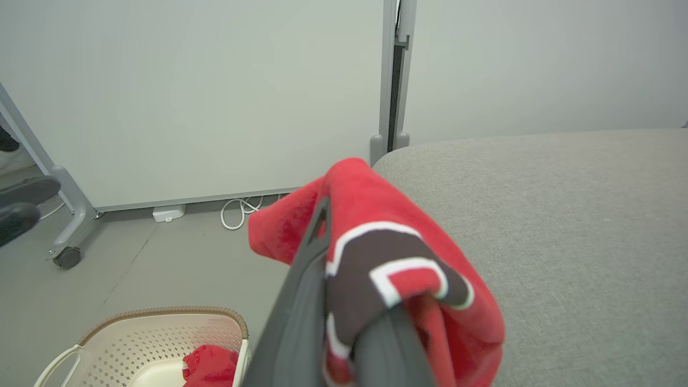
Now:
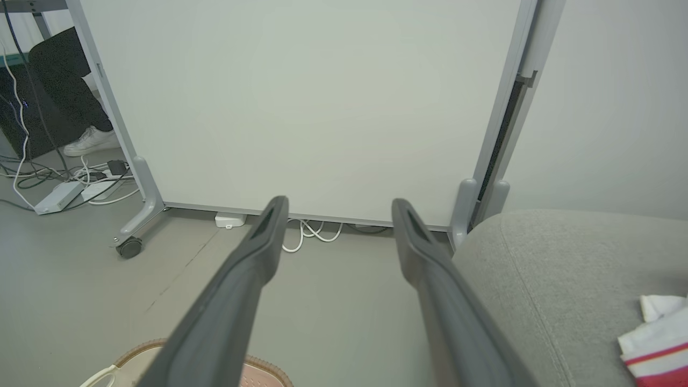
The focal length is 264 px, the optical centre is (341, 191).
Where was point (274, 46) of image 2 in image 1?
[174, 35]
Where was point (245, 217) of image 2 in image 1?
[184, 207]
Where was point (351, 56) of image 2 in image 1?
[250, 37]
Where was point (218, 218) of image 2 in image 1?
[156, 213]
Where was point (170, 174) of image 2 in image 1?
[95, 178]
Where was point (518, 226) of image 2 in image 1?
[395, 157]
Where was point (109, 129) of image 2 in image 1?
[15, 147]
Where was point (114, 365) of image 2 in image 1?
[77, 345]
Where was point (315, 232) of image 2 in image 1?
[255, 208]
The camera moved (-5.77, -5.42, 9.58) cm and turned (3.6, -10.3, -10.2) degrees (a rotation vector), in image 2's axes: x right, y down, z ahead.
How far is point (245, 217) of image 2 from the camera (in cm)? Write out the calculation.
Same point in image 1: (184, 207)
Lens distortion: small
Corrected for the turn = (184, 207) rotated by (-3.6, 10.3, 10.2) degrees = (240, 200)
Disparity in y = 200 − 217 = -17 px
Pixels from centre = 200 − 191 = 9 px
Depth = (focal length × move down − pixels from centre × move ahead) / disparity = (264 × (-5.42) − 9 × 9.58) / (-17) = (-1430.88 − 86.22) / (-17) = -1517.1 / (-17) = 89.2 cm
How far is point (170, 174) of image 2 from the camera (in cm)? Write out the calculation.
Same point in image 1: (95, 178)
Lens distortion: too large to triangulate
Estimated depth ≈ 80.9 cm
